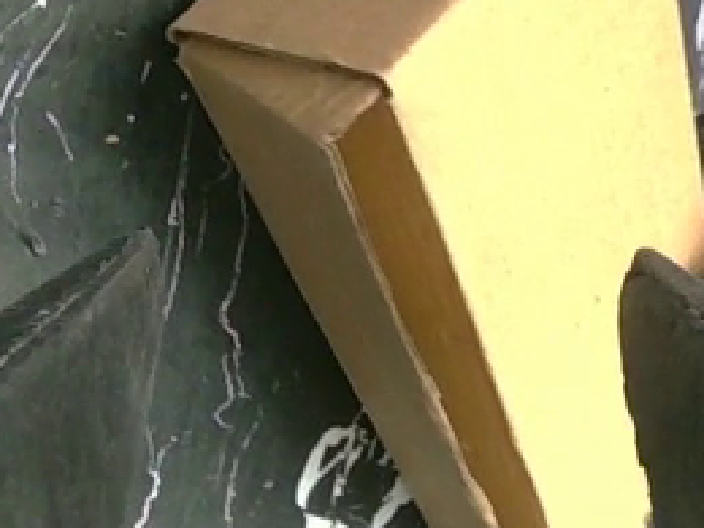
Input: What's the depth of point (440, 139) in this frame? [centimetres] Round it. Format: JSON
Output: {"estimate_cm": 17}
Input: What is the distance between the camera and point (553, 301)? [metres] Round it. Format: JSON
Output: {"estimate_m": 0.21}
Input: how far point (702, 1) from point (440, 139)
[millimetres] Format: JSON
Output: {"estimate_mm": 247}
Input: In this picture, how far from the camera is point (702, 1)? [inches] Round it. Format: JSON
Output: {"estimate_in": 15}
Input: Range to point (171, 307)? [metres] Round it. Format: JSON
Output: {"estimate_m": 0.20}
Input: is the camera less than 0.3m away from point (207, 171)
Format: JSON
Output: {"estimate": true}
